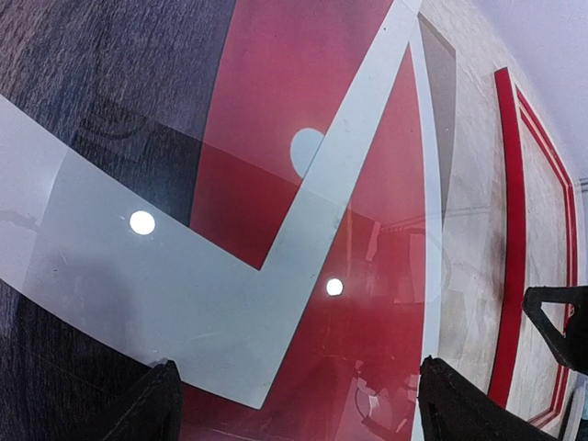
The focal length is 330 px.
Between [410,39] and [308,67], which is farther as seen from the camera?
[410,39]

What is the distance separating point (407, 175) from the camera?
0.182m

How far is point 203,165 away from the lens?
0.388 feet

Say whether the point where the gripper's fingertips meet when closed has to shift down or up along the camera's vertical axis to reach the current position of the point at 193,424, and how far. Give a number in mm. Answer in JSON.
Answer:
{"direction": "down", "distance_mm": 24}

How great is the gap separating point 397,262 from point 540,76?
0.575 m

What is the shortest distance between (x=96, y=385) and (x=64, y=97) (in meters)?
0.102

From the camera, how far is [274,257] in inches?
5.07

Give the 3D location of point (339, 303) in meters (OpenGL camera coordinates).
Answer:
(0.020, -0.037, -0.142)

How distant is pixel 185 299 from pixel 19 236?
0.063 meters

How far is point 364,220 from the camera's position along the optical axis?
0.157 meters

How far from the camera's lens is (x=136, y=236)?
10.2cm

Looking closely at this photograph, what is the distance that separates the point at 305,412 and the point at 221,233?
0.085m

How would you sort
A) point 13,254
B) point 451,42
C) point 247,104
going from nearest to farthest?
point 13,254, point 247,104, point 451,42

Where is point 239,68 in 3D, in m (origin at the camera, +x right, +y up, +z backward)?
(-0.025, 0.068, -0.132)

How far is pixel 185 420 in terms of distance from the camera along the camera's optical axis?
0.098 m

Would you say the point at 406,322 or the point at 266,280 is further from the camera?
the point at 406,322

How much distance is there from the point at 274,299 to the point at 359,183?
0.072 m

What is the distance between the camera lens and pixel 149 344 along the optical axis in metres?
0.098

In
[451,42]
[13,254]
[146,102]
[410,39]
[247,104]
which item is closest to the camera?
[13,254]

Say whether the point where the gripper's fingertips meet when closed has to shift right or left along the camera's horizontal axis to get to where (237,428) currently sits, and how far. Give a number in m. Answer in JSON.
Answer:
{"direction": "left", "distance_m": 0.024}

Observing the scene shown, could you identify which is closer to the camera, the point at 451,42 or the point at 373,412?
the point at 373,412

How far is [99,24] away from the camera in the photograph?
3.92 inches

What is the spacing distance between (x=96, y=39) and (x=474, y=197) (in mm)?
263

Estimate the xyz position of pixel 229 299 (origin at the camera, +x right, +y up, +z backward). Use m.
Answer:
(-0.024, -0.029, -0.116)

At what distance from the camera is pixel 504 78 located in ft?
1.012

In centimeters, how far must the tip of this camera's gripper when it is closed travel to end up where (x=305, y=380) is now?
3.7

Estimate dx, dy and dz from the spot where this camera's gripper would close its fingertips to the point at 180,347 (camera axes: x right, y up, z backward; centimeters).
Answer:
(-4.1, 0.6, -0.9)
